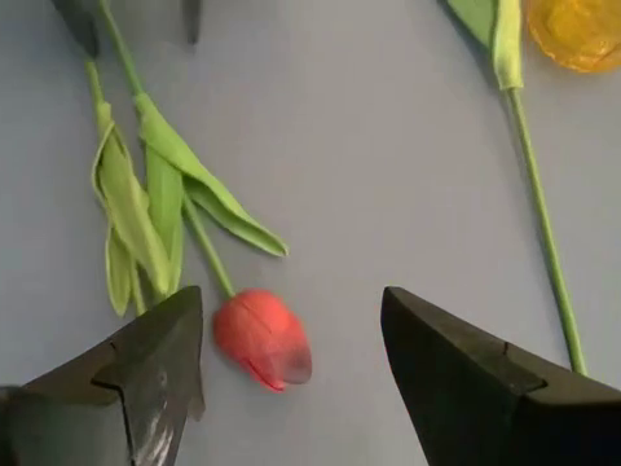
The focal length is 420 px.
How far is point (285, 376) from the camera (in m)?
0.185
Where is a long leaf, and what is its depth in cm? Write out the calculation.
Position in the image: (164, 143)
Endpoints: (139, 113), (267, 252)
Size in pixels = √((267 - 139)² + (252 - 113)²) = 189 px
Actual size ≈ 9.6 cm
Depth = focal length · actual size / size in pixels = 420 · 9.6 / 189 = 21.3 cm
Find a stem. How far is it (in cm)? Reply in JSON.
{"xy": [550, 250], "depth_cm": 21.7}
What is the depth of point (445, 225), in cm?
21.7
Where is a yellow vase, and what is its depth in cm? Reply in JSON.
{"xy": [593, 34], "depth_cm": 21.1}
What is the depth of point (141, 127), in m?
0.213
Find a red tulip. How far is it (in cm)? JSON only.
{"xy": [256, 328], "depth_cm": 17.6}
